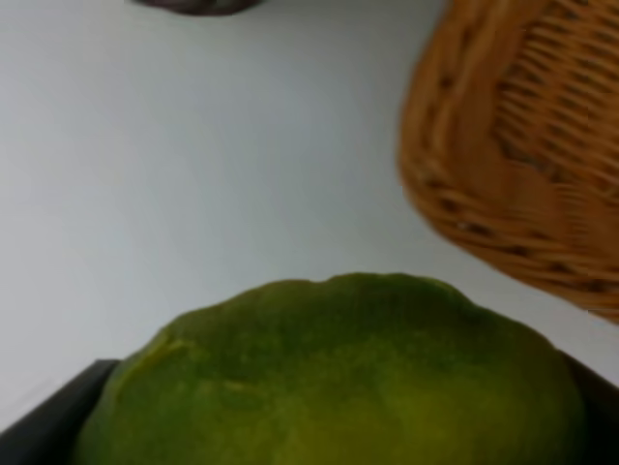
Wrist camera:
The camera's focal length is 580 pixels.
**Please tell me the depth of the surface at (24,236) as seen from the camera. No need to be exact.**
8 in.

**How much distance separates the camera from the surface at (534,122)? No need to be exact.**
8 in.

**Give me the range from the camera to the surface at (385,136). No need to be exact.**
8 in.

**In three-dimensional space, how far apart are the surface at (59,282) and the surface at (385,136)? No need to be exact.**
5 in.

